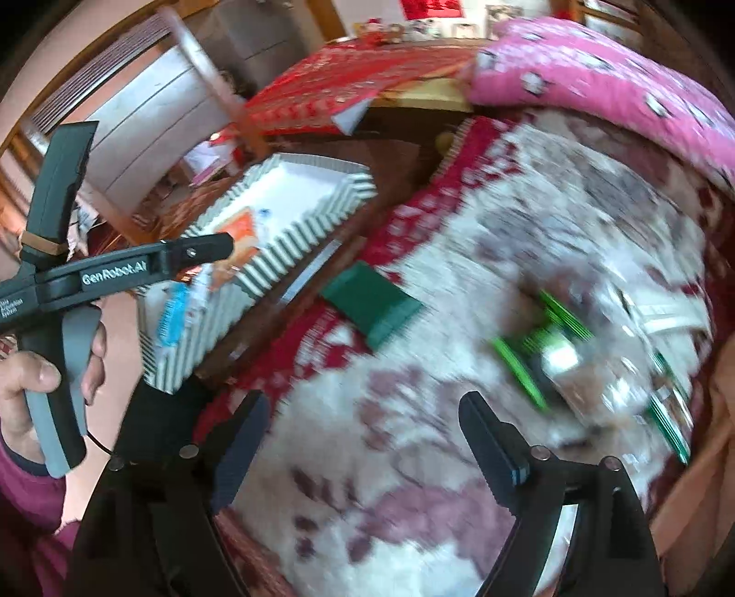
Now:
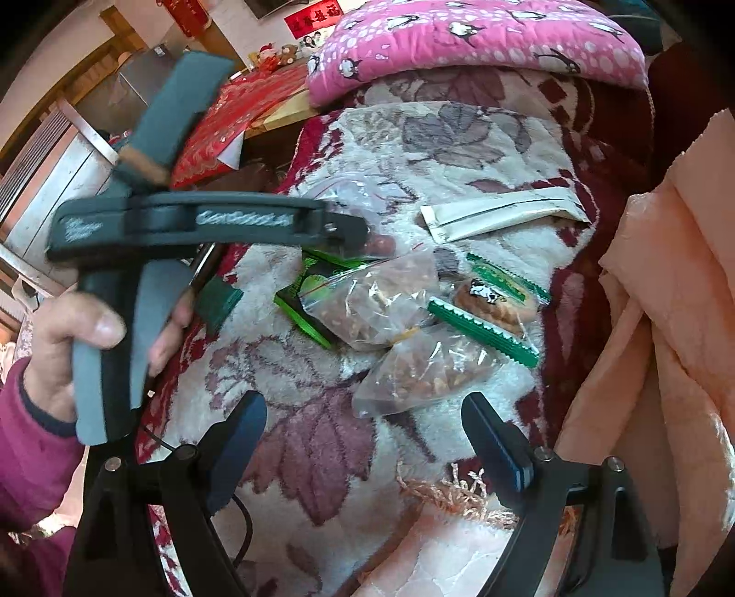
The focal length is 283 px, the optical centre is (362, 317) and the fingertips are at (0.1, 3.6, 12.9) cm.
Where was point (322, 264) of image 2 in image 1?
[558, 321]
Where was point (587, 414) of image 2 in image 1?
[678, 501]
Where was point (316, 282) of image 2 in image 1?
[556, 342]
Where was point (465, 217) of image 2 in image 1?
[654, 311]
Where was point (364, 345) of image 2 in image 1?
[587, 421]
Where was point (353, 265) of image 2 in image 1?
[581, 332]
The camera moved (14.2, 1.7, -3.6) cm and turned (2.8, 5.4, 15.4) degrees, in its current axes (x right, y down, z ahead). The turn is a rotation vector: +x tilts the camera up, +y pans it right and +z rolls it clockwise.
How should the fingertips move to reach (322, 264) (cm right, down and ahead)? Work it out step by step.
Match in image 1: (558, 321)
Lens distortion: too large to triangulate
Depth ~ 19.6 cm
Right of the camera = (x - centre x) * depth / focal length = (322 - 362) * 19.6 / 283 = -2.8 cm
Down from the camera = (y - centre y) * depth / focal length = (264 - 317) * 19.6 / 283 = -3.7 cm
Offset = (right, down, depth) - fingertips = (-2.8, -3.7, 19.6) - (0.1, 3.6, 12.9) = (-2.9, -7.3, 6.7) cm
If I closed now, would that point be between the fingertips? no
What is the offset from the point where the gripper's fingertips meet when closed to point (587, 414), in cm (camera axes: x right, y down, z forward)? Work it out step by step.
Match in image 1: (678, 501)
Lens distortion: too large to triangulate
Depth ~ 12.3 cm
Right of the camera ~ 13.7 cm
Down from the camera ~ 5.9 cm
Offset = (right, down, depth) - fingertips = (13.7, 5.9, 12.3) - (0.1, 3.6, 12.9) = (13.6, 2.3, -0.6) cm
If I closed now, would that point be between the fingertips? no
